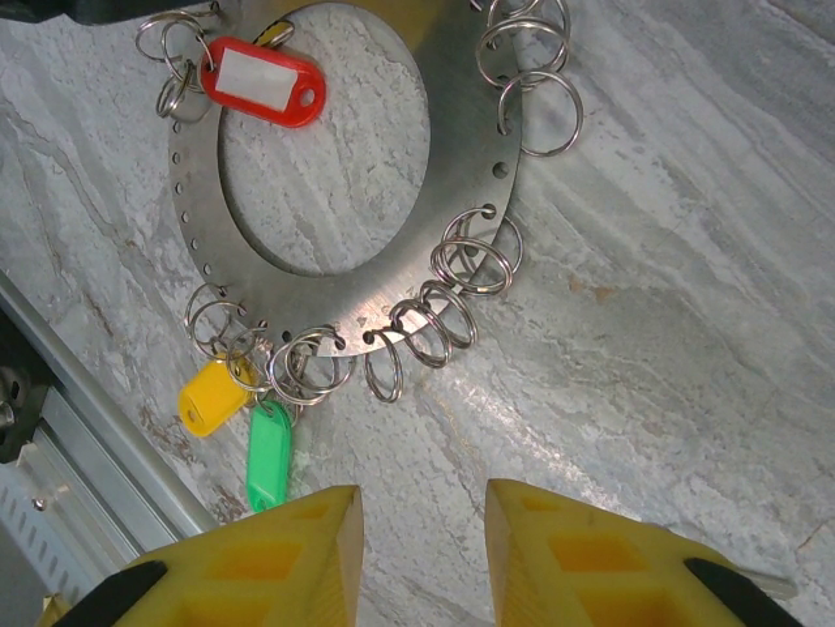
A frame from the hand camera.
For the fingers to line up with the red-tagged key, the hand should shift 5 cm to the left.
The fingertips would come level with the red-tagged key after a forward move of 12 cm.
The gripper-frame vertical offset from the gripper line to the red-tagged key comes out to 7 cm up.
